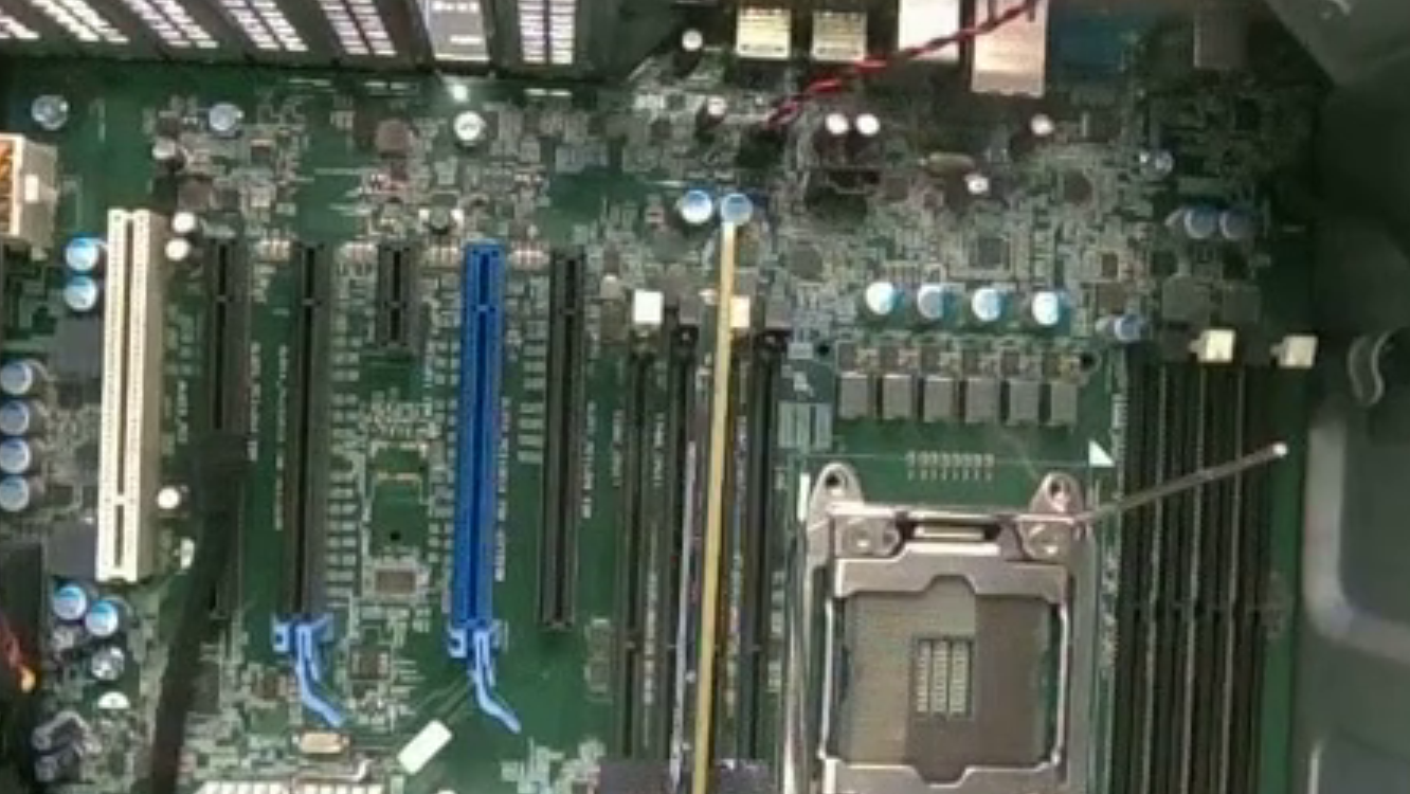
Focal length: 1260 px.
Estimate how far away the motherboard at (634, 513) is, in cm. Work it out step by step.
True size: about 31.1 cm
Edges: (41, 546), (1297, 477)
Size in the image = sqrt((1297 - 41)^2 + (546 - 477)^2) = 1258 px
Distance from the camera = focal length * true size / size in the image = 1260 * 31.1 / 1258 = 31.1 cm
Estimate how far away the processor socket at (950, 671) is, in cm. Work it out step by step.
True size: about 7.6 cm
Edges: (789, 665), (1091, 678)
Size in the image = sqrt((1091 - 789)^2 + (678 - 665)^2) = 302 px
Distance from the camera = focal length * true size / size in the image = 1260 * 7.6 / 302 = 31.7 cm
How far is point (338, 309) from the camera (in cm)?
30.4
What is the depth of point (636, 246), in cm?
30.7
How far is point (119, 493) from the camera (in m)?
0.288
